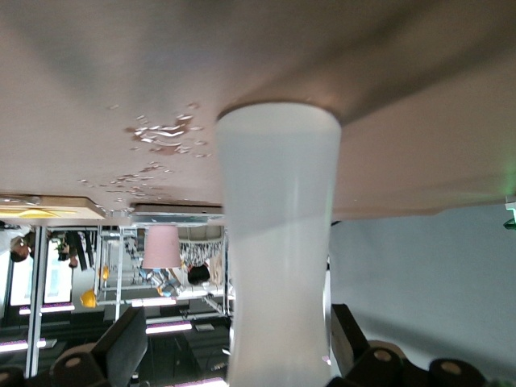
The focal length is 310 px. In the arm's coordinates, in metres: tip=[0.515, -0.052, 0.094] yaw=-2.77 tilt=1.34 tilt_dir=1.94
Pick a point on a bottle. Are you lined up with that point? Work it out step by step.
Bottle: at (278, 241)
Going straight down, the gripper lands at: (239, 308)
Error right in the picture ≈ 0.019 m
Error up in the picture ≈ 0.018 m
Picture right, in the arm's axes = (cos(yaw), sin(yaw)) = (cos(-2.77), sin(-2.77)) = (-0.932, -0.363)
Picture up, in the arm's axes = (-sin(yaw), cos(yaw)) = (0.363, -0.932)
Move = error right · picture right + error up · picture up = 0.019 · (-0.932, -0.363) + 0.018 · (0.363, -0.932) = (-0.011, -0.024) m
Goal = tip + move = (0.515, -0.052) + (-0.011, -0.024) = (0.504, -0.076) m
Distance to move = √((-0.011)² + (-0.024)²) = 0.026 m
Lined up (within 0.02 m)? 0.026 ≥ 0.02, so no
